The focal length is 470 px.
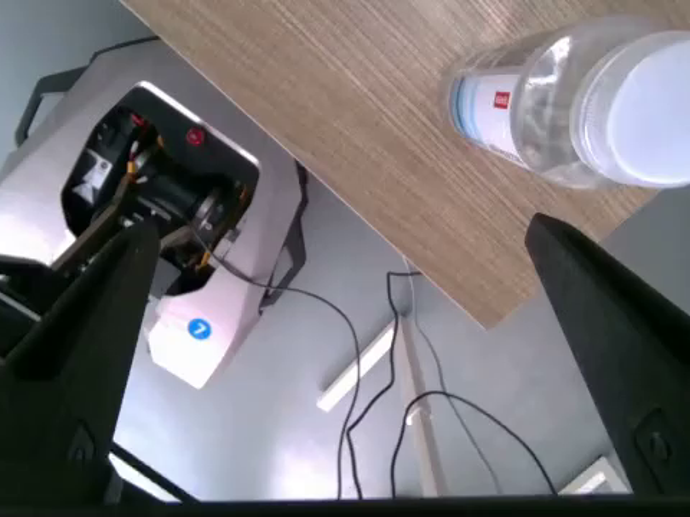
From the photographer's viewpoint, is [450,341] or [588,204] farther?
[450,341]

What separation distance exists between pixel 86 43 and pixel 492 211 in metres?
0.990

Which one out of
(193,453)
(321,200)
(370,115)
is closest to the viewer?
(370,115)

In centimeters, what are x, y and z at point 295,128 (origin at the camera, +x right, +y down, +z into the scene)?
(-3.4, -9.0, 32.0)

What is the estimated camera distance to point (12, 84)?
97.6 cm

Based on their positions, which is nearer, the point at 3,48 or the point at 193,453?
the point at 3,48

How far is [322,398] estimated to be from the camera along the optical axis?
1286 mm

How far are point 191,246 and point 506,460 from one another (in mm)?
1069

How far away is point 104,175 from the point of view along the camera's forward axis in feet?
2.858

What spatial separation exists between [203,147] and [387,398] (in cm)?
82.3

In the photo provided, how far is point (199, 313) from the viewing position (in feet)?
3.108

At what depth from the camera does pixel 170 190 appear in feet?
3.017

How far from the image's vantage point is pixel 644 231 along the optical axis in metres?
1.132

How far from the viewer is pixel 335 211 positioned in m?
1.119

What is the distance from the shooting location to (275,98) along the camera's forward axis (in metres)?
0.313

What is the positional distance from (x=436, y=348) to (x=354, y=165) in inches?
39.38

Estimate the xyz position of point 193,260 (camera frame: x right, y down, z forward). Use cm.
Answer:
(-33.1, 0.4, 99.8)

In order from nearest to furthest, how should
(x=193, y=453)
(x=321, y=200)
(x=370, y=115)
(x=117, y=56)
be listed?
(x=370, y=115) → (x=117, y=56) → (x=321, y=200) → (x=193, y=453)

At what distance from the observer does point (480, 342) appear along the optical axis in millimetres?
1256

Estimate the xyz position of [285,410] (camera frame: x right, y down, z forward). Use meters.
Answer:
(-0.169, 0.425, 1.306)

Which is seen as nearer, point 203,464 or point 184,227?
point 184,227

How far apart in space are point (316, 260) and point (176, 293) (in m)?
0.347

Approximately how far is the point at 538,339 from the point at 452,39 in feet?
3.626
